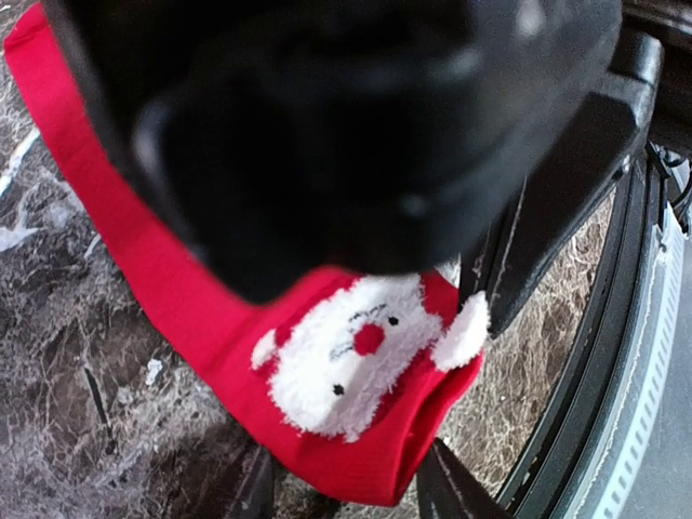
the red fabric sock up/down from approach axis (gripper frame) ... Up 0.4 inches
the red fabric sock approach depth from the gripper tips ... 0.9 inches
